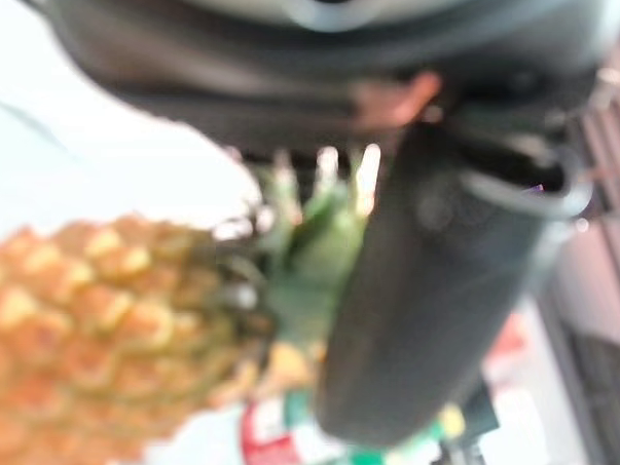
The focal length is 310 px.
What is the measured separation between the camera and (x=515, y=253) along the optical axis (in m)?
0.05

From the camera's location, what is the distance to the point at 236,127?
0.06 m

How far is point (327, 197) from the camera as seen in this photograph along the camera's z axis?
0.276 ft

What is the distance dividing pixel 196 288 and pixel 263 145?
44 mm

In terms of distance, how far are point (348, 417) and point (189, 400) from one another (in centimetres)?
4.5

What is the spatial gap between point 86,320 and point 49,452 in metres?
0.04

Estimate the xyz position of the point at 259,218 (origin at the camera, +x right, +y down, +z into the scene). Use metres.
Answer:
(-0.014, -0.004, 0.089)

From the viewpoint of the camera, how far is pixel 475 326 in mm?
58

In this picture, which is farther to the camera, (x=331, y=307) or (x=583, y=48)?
(x=331, y=307)

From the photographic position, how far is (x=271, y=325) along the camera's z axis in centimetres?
9.1

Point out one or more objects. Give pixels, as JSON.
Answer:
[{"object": "pineapple", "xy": [99, 324]}]

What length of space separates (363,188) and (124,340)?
2.81 inches

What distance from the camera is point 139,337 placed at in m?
0.08

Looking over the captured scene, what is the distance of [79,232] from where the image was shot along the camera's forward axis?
9.1cm

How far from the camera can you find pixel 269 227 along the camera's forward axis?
0.291ft

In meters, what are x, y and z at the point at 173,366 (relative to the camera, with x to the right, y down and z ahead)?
(-0.036, 0.035, 0.083)

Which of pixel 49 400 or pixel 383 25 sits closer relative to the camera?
pixel 383 25
